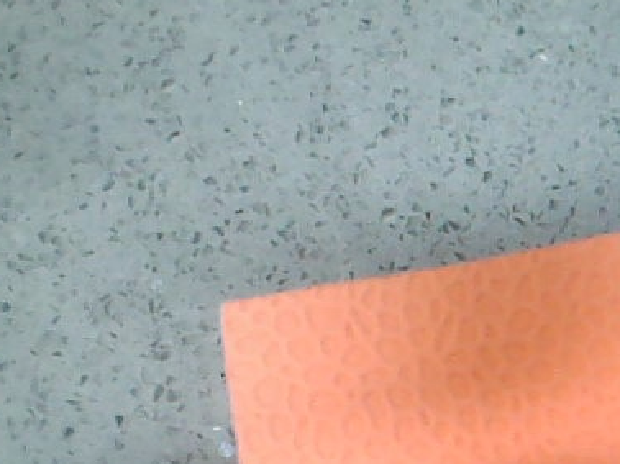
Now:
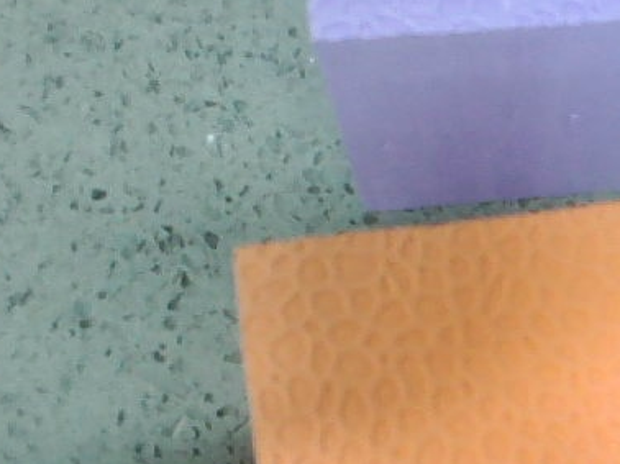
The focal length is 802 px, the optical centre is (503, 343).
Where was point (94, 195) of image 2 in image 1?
out of view
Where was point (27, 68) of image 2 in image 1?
out of view
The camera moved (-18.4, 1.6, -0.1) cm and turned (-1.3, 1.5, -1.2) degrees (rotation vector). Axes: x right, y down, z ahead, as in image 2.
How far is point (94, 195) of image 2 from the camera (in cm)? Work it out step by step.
In image 1: out of view, so can't triangulate
Depth ≈ 16.7 cm
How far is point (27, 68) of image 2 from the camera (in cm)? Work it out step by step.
In image 1: out of view, so can't triangulate
Depth ≈ 17.3 cm
